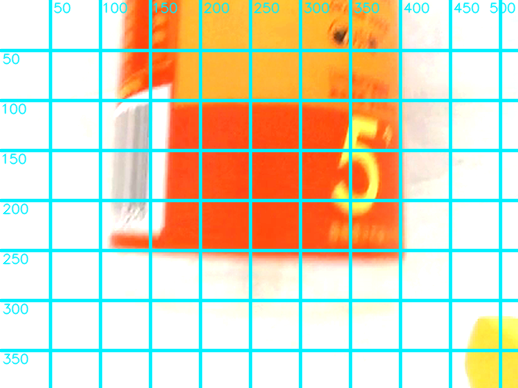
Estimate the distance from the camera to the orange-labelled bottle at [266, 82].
Its depth is about 0.077 meters.

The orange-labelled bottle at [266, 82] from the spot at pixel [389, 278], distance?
Somewhere around 0.077 meters.

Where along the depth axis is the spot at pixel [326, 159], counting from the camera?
0.078 meters.

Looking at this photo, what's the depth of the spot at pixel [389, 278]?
The camera is 0.135 meters from the spot at pixel [389, 278].

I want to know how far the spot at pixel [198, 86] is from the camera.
Around 0.078 meters.

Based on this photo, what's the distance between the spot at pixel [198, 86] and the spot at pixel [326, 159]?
0.023 meters or so.

